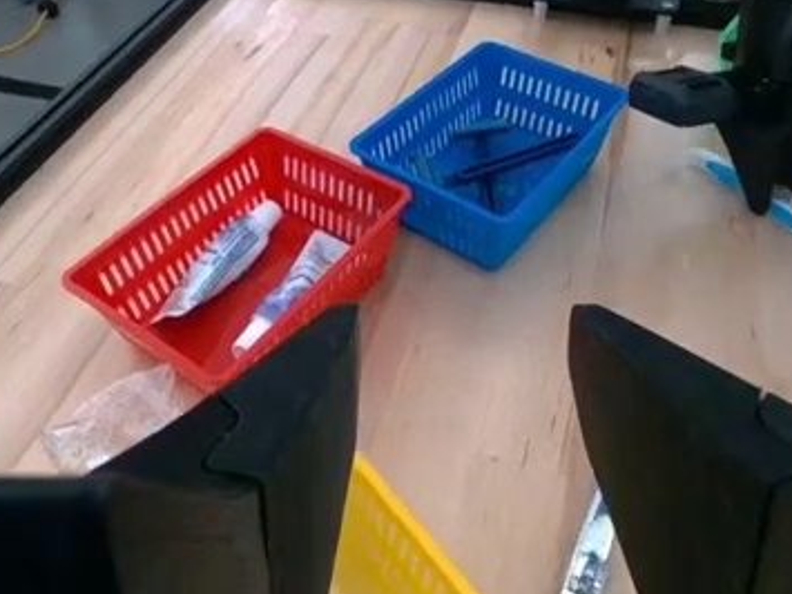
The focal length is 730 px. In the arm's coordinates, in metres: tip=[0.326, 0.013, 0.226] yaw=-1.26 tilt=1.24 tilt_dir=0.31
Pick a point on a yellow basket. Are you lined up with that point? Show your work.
Yellow basket: at (393, 575)
Going straight down, the gripper lands: below the picture
Error right in the picture ≈ -0.013 m
Error up in the picture ≈ 0.050 m
Picture right, in the arm's axes = (cos(yaw), sin(yaw)) = (cos(-1.26), sin(-1.26)) = (0.306, -0.952)
Picture up, in the arm's axes = (-sin(yaw), cos(yaw)) = (0.952, 0.306)
Move = error right × picture right + error up × picture up = -0.013 × (0.306, -0.952) + 0.050 × (0.952, 0.306) = (0.044, 0.028) m
Target = tip + move = (0.326, 0.013) + (0.044, 0.028) = (0.370, 0.041) m
Length of the move = √(0.044² + 0.028²) = 0.052 m
Lined up (within 0.02 m)? 0.052 ≥ 0.02, so no
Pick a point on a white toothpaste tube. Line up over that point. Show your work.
White toothpaste tube: at (230, 253)
Going straight down, the gripper lands: below the picture
Error right in the picture ≈ -0.107 m
Error up in the picture ≈ 0.227 m
Picture right, in the arm's axes = (cos(yaw), sin(yaw)) = (cos(-1.26), sin(-1.26)) = (0.306, -0.952)
Picture up, in the arm's axes = (-sin(yaw), cos(yaw)) = (0.952, 0.306)
Move = error right × picture right + error up × picture up = -0.107 × (0.306, -0.952) + 0.227 × (0.952, 0.306) = (0.183, 0.171) m
Target = tip + move = (0.326, 0.013) + (0.183, 0.171) = (0.509, 0.184) m
Length of the move = √(0.183² + 0.171²) = 0.250 m
Lined up to begin with (within 0.02 m)? 0.250 ≥ 0.02, so no
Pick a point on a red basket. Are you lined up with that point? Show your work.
Red basket: at (340, 199)
Going straight down, the gripper lands: below the picture
Error right in the picture ≈ -0.048 m
Error up in the picture ≈ 0.260 m
Picture right, in the arm's axes = (cos(yaw), sin(yaw)) = (cos(-1.26), sin(-1.26)) = (0.306, -0.952)
Picture up, in the arm's axes = (-sin(yaw), cos(yaw)) = (0.952, 0.306)
Move = error right × picture right + error up × picture up = -0.048 × (0.306, -0.952) + 0.260 × (0.952, 0.306) = (0.233, 0.125) m
Target = tip + move = (0.326, 0.013) + (0.233, 0.125) = (0.559, 0.138) m
Length of the move = √(0.233² + 0.125²) = 0.264 m
Lined up (within 0.02 m)? 0.264 ≥ 0.02, so no
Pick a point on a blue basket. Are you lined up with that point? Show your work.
Blue basket: at (498, 85)
Going straight down, the gripper lands: below the picture
Error right in the picture ≈ 0.054 m
Error up in the picture ≈ 0.379 m
Picture right, in the arm's axes = (cos(yaw), sin(yaw)) = (cos(-1.26), sin(-1.26)) = (0.306, -0.952)
Picture up, in the arm's axes = (-sin(yaw), cos(yaw)) = (0.952, 0.306)
Move = error right × picture right + error up × picture up = 0.054 × (0.306, -0.952) + 0.379 × (0.952, 0.306) = (0.377, 0.065) m
Target = tip + move = (0.326, 0.013) + (0.377, 0.065) = (0.703, 0.078) m
Length of the move = √(0.377² + 0.065²) = 0.383 m
Lined up (within 0.02 m)? 0.383 ≥ 0.02, so no
